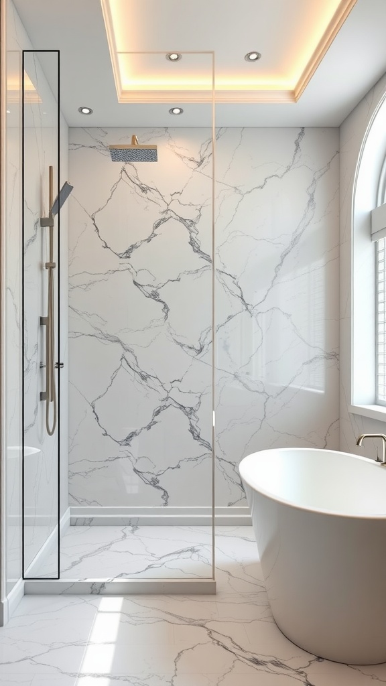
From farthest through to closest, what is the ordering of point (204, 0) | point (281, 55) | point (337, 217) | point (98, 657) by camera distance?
point (337, 217)
point (281, 55)
point (204, 0)
point (98, 657)

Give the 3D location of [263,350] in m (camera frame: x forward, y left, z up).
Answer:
(3.53, -0.51, -0.05)

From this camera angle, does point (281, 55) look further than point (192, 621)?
Yes

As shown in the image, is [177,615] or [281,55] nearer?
[177,615]

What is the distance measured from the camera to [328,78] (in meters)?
2.91

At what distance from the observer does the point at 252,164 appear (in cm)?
351

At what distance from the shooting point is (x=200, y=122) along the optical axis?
8.68 ft

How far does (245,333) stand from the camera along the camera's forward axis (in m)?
3.52

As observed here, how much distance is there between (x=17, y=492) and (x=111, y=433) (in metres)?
0.53

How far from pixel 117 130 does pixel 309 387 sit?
7.09 feet

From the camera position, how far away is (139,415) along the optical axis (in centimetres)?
254

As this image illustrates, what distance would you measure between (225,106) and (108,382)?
2017 mm

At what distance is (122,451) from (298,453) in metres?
1.03

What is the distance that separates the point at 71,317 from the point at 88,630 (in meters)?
1.50

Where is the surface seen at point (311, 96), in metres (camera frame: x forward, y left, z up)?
(3.11, -0.76, 1.59)

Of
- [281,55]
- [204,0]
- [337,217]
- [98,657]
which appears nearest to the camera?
[98,657]

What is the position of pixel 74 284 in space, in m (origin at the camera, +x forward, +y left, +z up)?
(2.58, 0.63, 0.31)

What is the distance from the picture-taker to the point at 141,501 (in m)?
2.51

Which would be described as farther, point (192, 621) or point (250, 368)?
point (250, 368)

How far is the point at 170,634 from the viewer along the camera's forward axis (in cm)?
213

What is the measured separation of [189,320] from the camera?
269 cm

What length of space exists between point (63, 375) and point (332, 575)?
5.23ft

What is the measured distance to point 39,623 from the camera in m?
2.21
